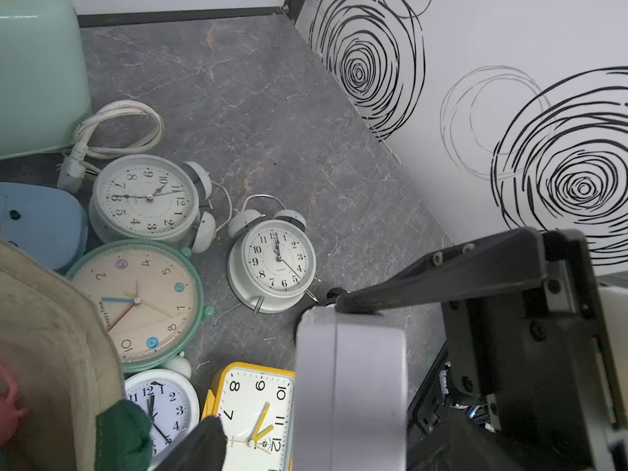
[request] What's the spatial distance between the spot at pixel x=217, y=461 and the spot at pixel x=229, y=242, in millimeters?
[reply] 372 millimeters
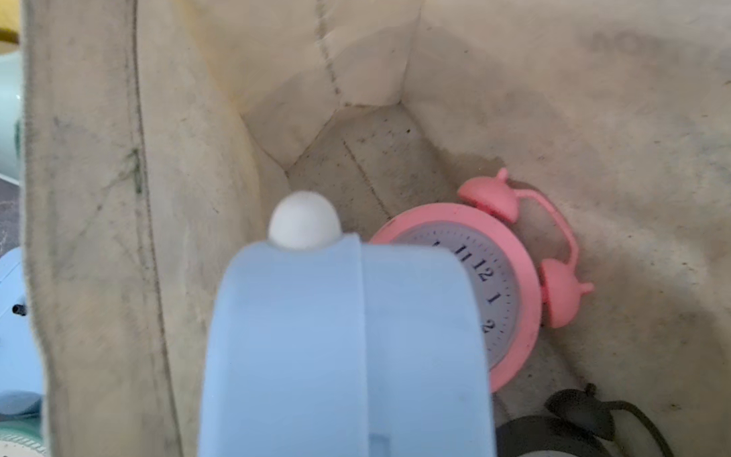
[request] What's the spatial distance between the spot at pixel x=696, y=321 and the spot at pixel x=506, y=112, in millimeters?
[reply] 137 millimeters
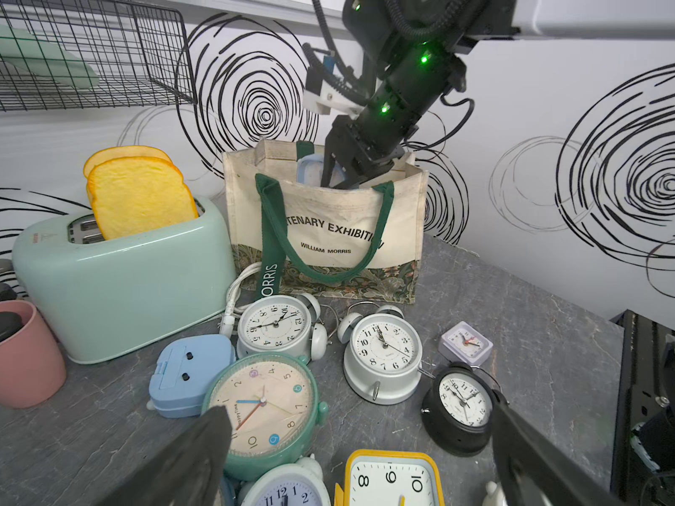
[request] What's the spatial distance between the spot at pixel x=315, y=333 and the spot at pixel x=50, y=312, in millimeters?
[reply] 305 millimeters
